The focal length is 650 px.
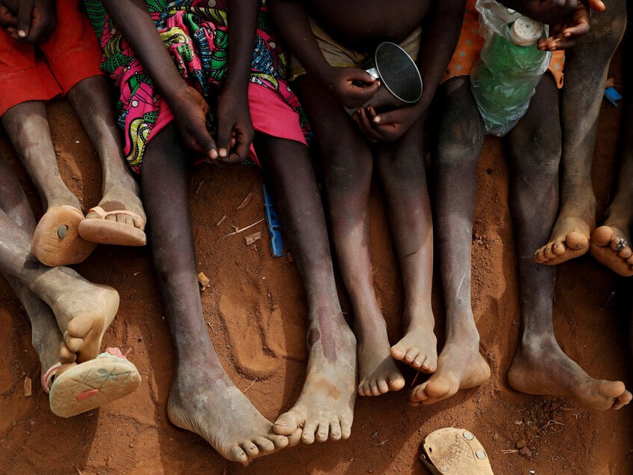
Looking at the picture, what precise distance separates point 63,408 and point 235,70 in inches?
47.5

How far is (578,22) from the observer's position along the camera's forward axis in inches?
81.8

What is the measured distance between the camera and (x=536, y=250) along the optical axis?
2310 mm

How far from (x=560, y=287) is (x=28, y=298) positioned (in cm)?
186

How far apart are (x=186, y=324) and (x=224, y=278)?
0.27 m

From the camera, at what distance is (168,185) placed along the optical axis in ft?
7.10

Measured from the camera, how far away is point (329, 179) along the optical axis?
90.5 inches

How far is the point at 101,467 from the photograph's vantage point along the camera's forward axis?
2008 mm

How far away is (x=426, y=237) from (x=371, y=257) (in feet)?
0.69

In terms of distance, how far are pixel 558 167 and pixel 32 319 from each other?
1924 mm

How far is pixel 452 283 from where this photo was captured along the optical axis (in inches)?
88.0

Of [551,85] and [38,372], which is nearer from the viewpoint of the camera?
[38,372]

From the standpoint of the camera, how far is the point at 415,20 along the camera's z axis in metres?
2.31

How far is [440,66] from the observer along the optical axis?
89.9 inches

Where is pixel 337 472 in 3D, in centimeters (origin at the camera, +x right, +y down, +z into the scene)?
(7, 76, 209)

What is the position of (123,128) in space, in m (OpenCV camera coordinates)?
(-0.69, -0.39, 2.28)

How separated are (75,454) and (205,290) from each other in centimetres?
67

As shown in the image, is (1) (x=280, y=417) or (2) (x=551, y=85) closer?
(1) (x=280, y=417)

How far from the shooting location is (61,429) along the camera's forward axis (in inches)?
80.0

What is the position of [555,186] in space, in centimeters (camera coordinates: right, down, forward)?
(88, -19, 241)
